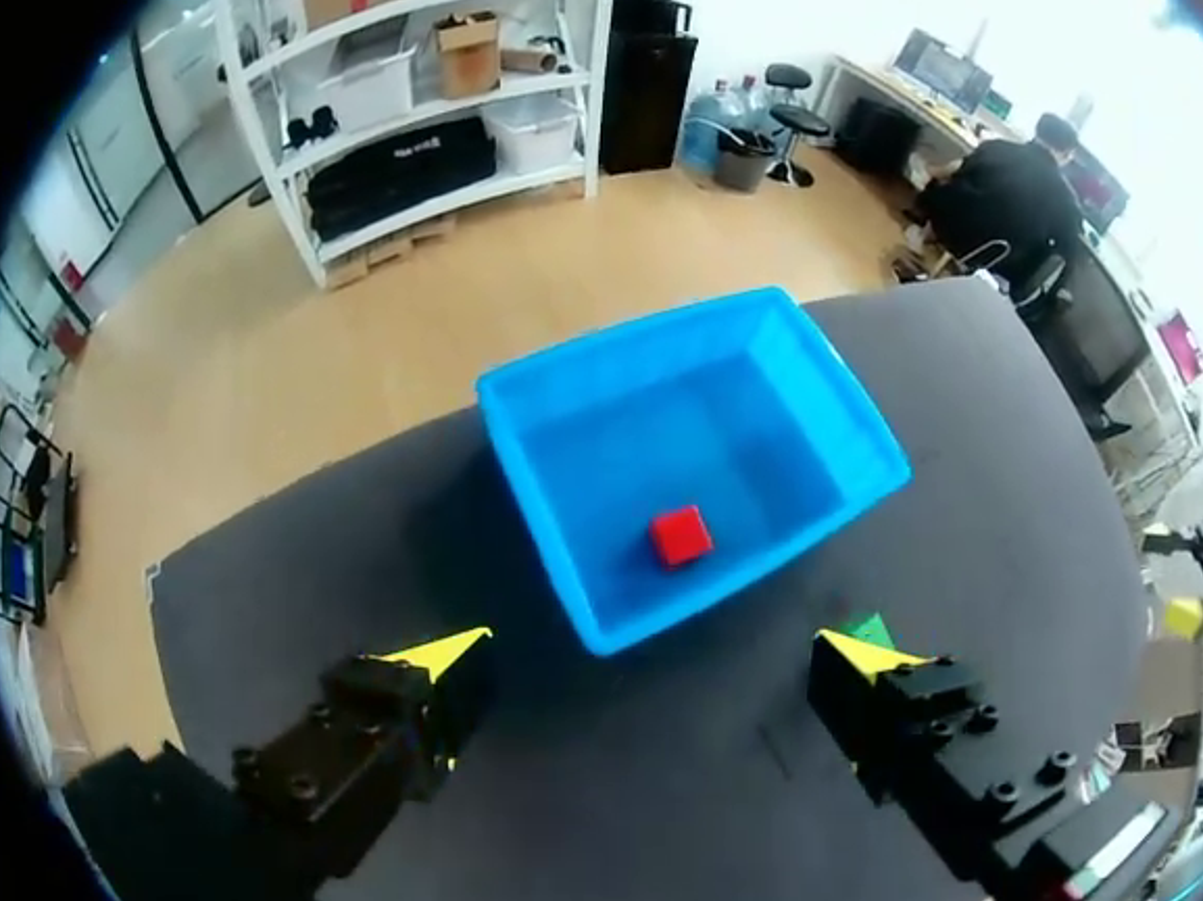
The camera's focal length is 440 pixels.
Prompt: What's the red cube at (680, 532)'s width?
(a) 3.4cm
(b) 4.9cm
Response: (a)

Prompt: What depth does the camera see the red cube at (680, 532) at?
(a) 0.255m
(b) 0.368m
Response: (a)

